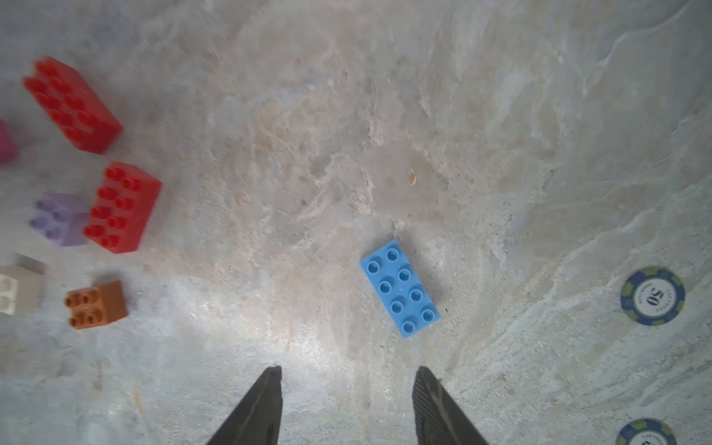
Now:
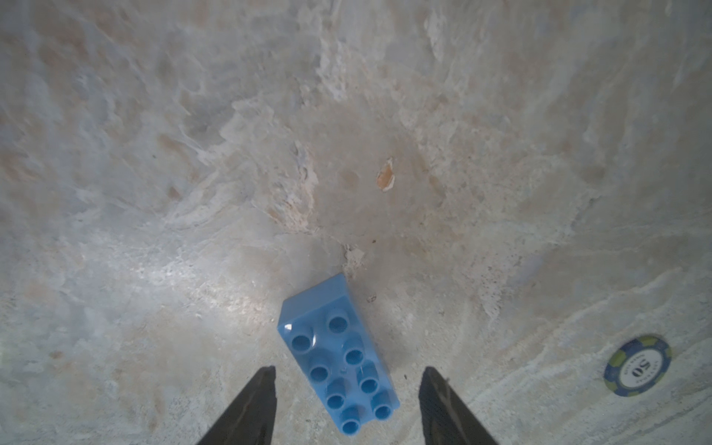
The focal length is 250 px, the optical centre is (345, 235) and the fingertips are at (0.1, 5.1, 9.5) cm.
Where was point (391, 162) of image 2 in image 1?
[412, 170]
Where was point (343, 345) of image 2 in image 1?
[397, 270]
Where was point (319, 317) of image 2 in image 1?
[382, 253]
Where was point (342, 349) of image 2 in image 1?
[397, 272]
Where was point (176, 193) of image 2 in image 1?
[305, 202]
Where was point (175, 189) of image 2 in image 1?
[304, 200]
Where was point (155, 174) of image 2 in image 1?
[296, 194]
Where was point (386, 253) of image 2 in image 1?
[418, 222]
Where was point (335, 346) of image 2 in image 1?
[393, 272]
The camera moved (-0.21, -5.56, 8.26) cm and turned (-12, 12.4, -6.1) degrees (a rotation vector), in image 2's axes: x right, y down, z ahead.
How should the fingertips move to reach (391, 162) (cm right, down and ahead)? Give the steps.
Same point in image 1: (412, 170)
Lens distortion: small
Without the rotation = (412, 170) rotated by (12, -12.4, 6.1) degrees = (369, 119)
Disparity in y = 119 - 162 = -43 px
Pixels from centre = 119 - 235 = -116 px
Depth = (focal length × move down - pixels from centre × move ahead) / disparity = (250 × (-5.56) - (-116) × 8.26) / (-43) = (-1390 - (-958.16)) / (-43) = -431.84 / (-43) = 10.0 cm
Right of the camera ≈ 1.8 cm
Down from the camera ≈ -2.7 cm
From the fingertips = (right, down, depth) - fingertips = (1.8, -2.7, 10.0) - (0.1, 5.1, 9.5) = (1.7, -7.8, 0.5) cm
Would the fingertips close on that exact spot? no
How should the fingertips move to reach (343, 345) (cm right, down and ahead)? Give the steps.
Same point in image 1: (397, 270)
Lens distortion: small
Without the rotation = (397, 270) rotated by (12, -12.4, 6.1) degrees = (341, 219)
Disparity in y = 219 - 345 = -126 px
Pixels from centre = 219 - 235 = -16 px
Depth = (focal length × move down - pixels from centre × move ahead) / disparity = (250 × (-5.56) - (-16) × 8.26) / (-126) = (-1390 - (-132.16)) / (-126) = -1257.84 / (-126) = 10.0 cm
Right of the camera ≈ -0.1 cm
Down from the camera ≈ 4.1 cm
From the fingertips = (right, down, depth) - fingertips = (-0.1, 4.1, 10.0) - (0.1, 5.1, 9.5) = (-0.2, -1.0, 0.5) cm
Would the fingertips close on that exact spot? maybe
